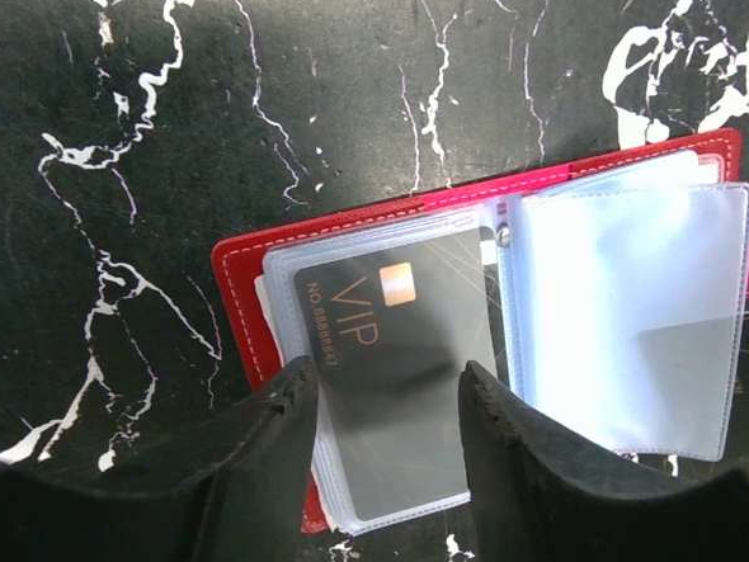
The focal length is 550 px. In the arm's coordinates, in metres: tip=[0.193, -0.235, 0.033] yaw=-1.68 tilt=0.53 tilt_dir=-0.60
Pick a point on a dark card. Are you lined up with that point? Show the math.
Dark card: pixel (401, 302)
Where the gripper would land: (382, 364)
Error right in the image ~ 0.005 m
Error up in the image ~ 0.018 m
Image right, in the arm's axes = (cos(yaw), sin(yaw)) = (cos(-1.68), sin(-1.68)) = (-0.109, -0.994)
Image up, in the arm's axes = (-sin(yaw), cos(yaw)) = (0.994, -0.109)
Move = error right * image right + error up * image up = 0.005 * (-0.109, -0.994) + 0.018 * (0.994, -0.109) = (0.017, -0.007) m
Goal = tip + move = (0.193, -0.235) + (0.017, -0.007) = (0.210, -0.242) m
Length of the move = sqrt(0.017**2 + (-0.007)**2) = 0.018 m
Lined up (within 0.02 m)? 0.018 < 0.02, so yes
